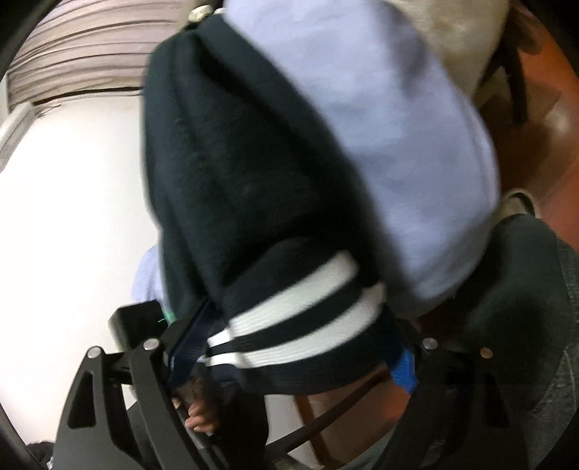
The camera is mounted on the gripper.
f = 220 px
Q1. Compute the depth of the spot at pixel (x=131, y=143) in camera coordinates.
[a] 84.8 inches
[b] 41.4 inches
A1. [b]

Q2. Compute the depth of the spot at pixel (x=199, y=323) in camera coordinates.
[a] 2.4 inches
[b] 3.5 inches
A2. [b]

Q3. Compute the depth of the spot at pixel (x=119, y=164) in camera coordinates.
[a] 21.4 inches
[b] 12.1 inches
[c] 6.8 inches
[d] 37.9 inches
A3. [d]

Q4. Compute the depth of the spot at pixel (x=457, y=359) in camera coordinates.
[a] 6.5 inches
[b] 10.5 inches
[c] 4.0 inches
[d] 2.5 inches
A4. [d]

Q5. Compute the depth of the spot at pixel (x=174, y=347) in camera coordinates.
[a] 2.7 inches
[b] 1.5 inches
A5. [a]

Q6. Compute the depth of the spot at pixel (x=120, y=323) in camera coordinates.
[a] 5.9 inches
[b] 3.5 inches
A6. [a]

